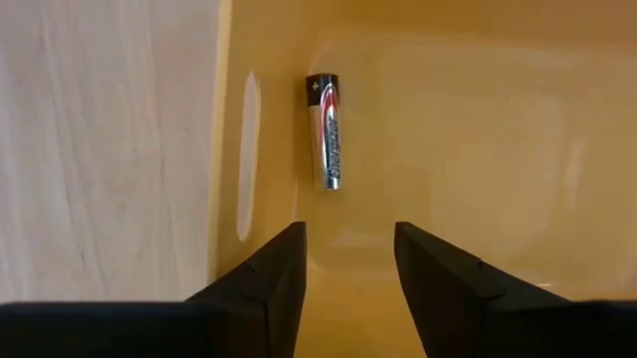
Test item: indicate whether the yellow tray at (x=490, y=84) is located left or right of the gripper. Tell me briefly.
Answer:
For the yellow tray, it's right.
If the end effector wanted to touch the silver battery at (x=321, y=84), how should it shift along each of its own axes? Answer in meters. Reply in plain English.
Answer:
0.010 m to the left, 0.048 m up and 0.050 m forward from the fingertips.
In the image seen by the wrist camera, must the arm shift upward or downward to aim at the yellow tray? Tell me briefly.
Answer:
Up, in its own frame.
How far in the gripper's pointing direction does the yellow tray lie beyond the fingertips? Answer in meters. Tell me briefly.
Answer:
0.062 m along the approach axis.
